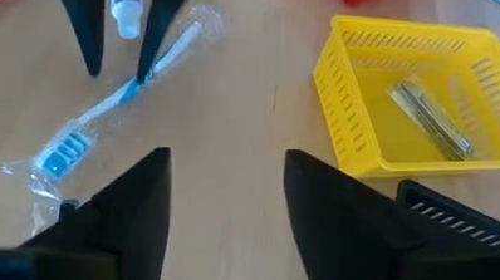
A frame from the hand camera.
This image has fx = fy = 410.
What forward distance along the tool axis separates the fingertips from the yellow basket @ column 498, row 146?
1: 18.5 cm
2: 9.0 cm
1
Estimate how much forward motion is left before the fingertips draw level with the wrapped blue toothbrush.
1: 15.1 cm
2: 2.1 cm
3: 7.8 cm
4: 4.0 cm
1
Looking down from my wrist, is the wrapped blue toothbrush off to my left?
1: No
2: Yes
2
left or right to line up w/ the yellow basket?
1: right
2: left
1
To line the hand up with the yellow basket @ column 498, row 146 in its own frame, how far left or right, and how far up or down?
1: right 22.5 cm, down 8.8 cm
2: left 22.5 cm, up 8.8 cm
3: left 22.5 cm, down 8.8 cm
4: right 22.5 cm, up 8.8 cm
1
